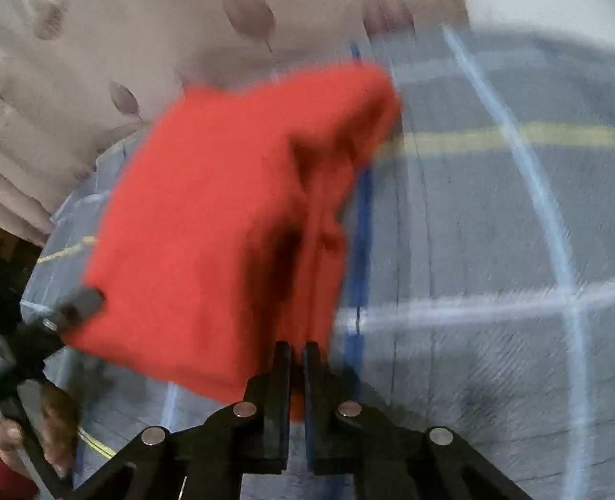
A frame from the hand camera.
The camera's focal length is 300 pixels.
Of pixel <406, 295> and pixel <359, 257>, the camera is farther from pixel <359, 257>.
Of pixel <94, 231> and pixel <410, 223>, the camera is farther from pixel <94, 231>.
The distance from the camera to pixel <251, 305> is 0.115 m.
